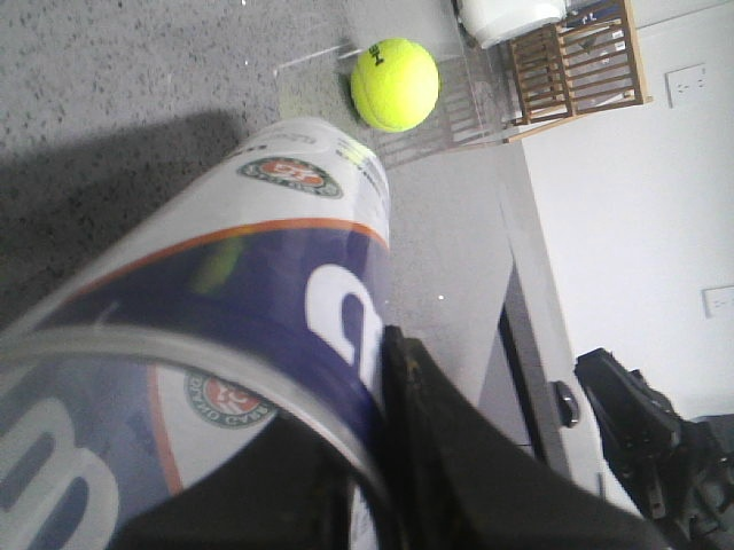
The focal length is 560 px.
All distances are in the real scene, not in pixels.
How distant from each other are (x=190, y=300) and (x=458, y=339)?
1.631 feet

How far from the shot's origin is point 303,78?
1.134ft

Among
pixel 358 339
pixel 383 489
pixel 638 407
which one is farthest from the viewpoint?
pixel 638 407

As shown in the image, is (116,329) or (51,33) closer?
(116,329)

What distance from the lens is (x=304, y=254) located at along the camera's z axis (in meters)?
0.114

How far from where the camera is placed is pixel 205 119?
0.250 m

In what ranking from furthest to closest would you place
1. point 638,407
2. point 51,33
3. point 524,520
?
point 638,407
point 51,33
point 524,520

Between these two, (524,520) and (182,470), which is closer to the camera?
(524,520)

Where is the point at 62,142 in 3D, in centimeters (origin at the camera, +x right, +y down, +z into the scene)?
(-9.8, -3.4, 18.2)

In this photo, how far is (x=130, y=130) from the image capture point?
0.209m

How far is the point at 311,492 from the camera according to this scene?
0.218 feet

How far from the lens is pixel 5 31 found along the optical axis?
0.553 feet

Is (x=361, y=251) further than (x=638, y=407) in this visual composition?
No

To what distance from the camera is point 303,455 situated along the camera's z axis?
0.251ft

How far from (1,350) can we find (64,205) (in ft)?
0.339

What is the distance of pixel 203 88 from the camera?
0.253 metres

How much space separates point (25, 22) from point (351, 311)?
0.484 ft

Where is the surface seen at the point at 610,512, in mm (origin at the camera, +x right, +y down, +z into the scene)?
(27, 29, 63)

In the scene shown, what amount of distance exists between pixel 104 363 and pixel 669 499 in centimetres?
36.6

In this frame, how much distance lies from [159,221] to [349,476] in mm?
70

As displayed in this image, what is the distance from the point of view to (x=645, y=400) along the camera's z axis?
1.263 ft

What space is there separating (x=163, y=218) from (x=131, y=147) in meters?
0.101

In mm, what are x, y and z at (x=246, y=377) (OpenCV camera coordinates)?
(-18, 19, 84)
